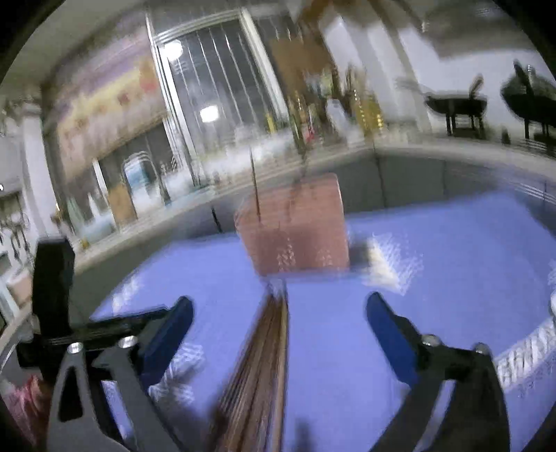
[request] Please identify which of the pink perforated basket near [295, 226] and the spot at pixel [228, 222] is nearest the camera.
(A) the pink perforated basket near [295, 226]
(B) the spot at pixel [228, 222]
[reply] A
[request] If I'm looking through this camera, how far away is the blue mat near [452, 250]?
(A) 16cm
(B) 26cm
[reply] B
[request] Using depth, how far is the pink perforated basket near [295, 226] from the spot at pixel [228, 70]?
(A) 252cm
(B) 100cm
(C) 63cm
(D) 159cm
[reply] D
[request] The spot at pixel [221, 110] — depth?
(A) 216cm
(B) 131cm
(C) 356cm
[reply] B
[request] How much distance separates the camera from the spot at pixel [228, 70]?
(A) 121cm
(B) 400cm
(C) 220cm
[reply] A
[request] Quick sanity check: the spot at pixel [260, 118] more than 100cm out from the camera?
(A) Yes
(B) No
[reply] A
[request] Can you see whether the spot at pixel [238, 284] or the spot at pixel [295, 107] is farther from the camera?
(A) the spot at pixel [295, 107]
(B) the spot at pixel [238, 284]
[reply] A
